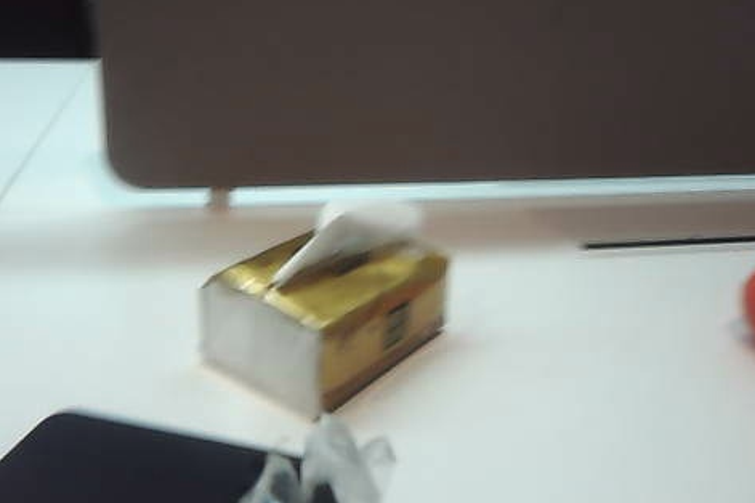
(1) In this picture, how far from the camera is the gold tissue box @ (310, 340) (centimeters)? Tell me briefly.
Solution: Relative to the camera, the gold tissue box @ (310, 340) sits at a depth of 39.6 centimeters.
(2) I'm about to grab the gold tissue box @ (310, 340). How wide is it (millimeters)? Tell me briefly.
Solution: The gold tissue box @ (310, 340) has a width of 92 millimeters.
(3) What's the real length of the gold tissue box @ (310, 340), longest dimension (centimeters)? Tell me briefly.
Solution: Lengthwise, the gold tissue box @ (310, 340) comes in at around 15.3 centimeters.
